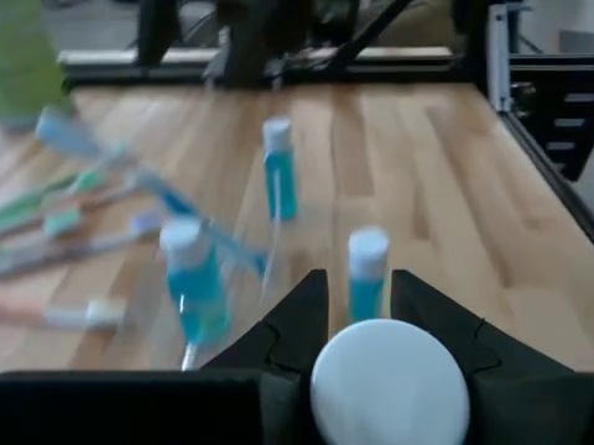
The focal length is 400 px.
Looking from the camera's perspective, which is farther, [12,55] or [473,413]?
[12,55]

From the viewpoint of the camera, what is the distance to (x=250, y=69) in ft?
2.355

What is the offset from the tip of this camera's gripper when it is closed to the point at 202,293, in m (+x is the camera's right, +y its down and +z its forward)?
(-0.081, 0.029, 0.169)

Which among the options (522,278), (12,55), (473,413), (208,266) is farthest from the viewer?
(12,55)

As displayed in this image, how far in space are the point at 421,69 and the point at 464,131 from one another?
18.0cm

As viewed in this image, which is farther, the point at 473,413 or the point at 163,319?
the point at 163,319

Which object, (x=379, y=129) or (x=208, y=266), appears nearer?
(x=208, y=266)

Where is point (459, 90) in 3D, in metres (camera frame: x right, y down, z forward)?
(0.302, -0.245, 0.727)

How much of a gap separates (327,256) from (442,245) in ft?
0.393

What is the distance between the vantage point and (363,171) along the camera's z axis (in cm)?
52.2

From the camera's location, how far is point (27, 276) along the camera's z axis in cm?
41.1

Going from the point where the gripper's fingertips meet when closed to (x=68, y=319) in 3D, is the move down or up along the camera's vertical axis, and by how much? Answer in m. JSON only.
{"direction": "down", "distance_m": 0.068}

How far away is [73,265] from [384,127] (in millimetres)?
456

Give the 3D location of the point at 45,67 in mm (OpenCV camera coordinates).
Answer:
(-352, -218, 579)

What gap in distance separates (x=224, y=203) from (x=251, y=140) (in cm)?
16.0

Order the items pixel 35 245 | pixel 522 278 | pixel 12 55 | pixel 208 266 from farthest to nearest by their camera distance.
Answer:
pixel 12 55 → pixel 35 245 → pixel 522 278 → pixel 208 266

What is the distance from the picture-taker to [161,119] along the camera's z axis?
2.173 feet

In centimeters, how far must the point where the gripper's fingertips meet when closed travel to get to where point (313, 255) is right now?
29.4

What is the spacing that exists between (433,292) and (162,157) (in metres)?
0.532

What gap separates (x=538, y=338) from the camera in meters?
0.313

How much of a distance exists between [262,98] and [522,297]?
1.803ft

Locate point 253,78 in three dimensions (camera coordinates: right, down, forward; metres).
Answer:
(-0.078, -0.260, 0.729)

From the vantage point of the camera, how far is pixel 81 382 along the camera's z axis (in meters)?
0.036

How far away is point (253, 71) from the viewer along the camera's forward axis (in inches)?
28.33

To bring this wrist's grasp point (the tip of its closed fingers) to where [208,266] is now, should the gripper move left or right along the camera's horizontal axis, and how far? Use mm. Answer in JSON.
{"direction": "left", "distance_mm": 76}

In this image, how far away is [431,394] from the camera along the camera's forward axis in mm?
60

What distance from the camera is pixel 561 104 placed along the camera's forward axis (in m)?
0.694
